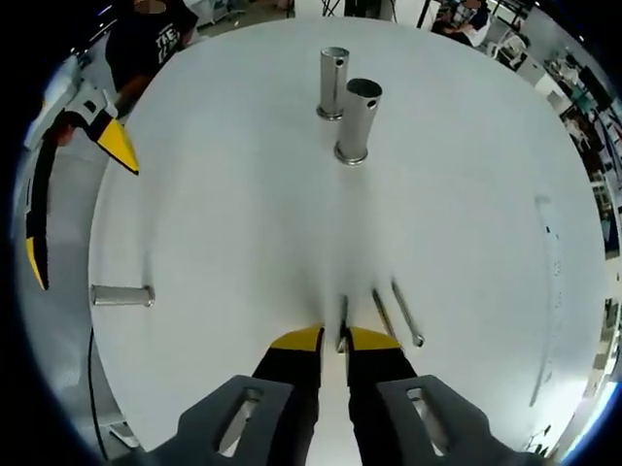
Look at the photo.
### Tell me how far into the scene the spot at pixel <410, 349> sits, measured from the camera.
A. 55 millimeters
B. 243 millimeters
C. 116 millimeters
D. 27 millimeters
C

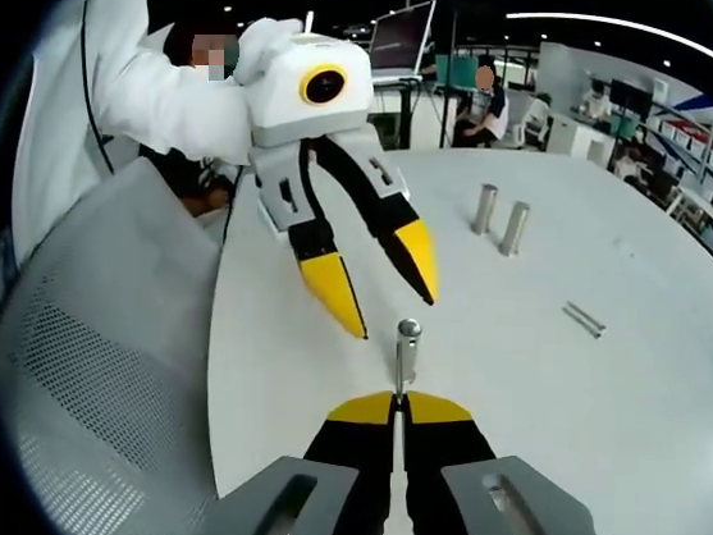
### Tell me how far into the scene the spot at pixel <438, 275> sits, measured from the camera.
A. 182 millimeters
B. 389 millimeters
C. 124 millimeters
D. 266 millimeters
D

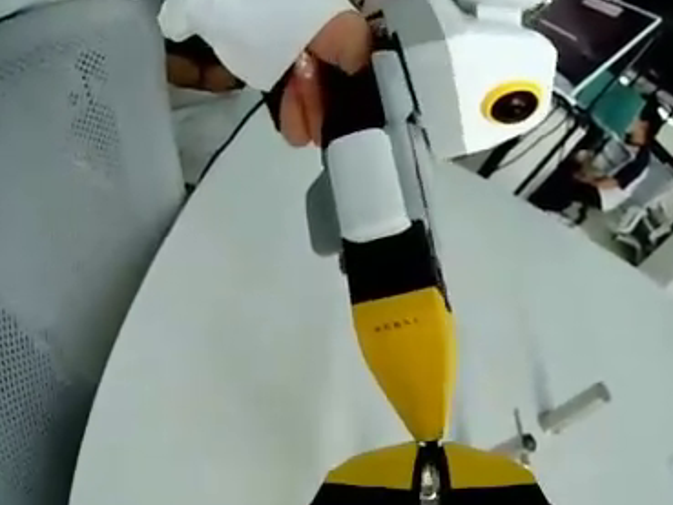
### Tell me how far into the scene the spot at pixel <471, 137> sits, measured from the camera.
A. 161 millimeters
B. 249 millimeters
A

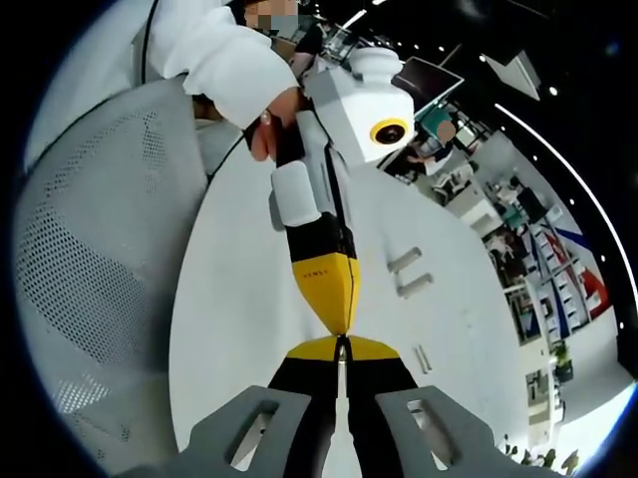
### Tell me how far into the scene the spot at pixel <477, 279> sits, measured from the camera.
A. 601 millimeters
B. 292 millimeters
A

